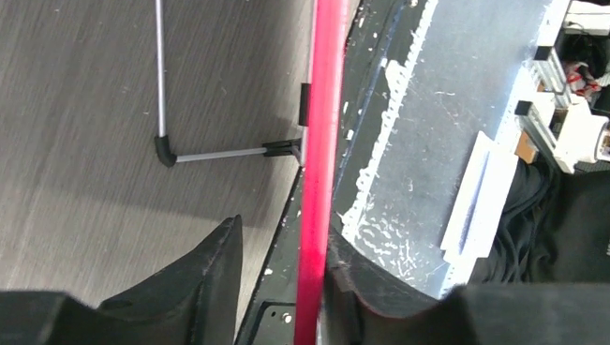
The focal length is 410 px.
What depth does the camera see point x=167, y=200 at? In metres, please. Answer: 0.326
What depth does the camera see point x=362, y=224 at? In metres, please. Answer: 0.529
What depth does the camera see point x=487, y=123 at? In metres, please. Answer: 0.734
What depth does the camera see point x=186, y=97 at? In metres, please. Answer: 0.318
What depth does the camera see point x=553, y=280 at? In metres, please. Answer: 1.076
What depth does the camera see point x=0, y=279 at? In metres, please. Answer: 0.252
